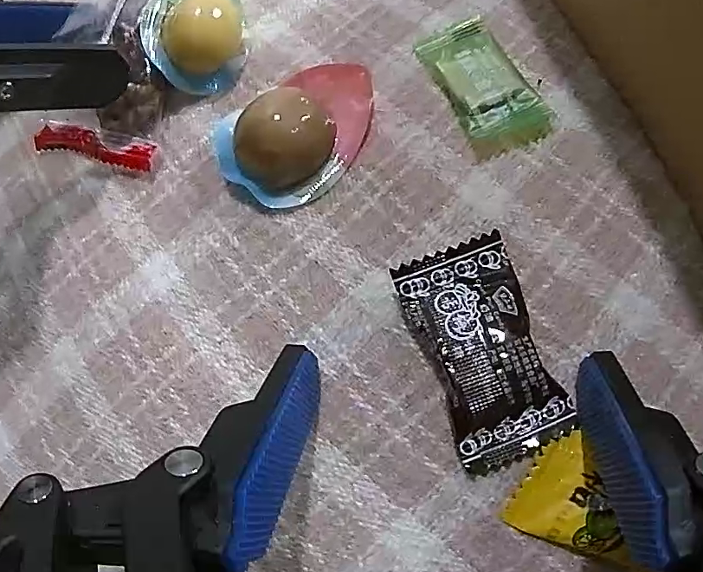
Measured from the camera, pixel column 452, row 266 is 12.7 cm away.
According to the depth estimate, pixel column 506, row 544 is 10.9 cm from the camera.
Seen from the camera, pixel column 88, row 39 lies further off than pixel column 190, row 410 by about 2.0 cm.
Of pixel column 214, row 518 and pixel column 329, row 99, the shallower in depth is pixel column 214, row 518.
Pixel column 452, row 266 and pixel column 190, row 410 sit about 7.5 cm from each other.
